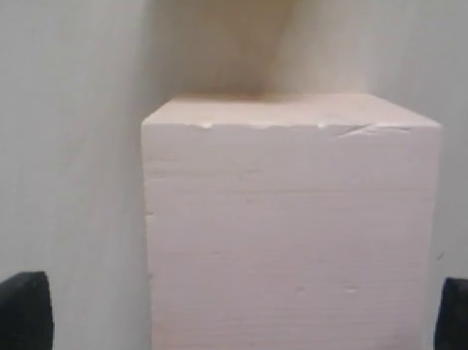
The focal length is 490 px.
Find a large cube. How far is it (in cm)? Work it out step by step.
Location: (290, 203)
Endpoints: (147, 237), (428, 237)
Apparent size = 428 − 147 = 281 px
Physical size ≈ 7.8 cm
Distance from the camera = focal length × physical size / apparent size = 490 × 7.8 / 281 = 13.6 cm
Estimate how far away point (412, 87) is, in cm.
20.4
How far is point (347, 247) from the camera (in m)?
0.138
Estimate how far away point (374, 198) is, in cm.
13.4
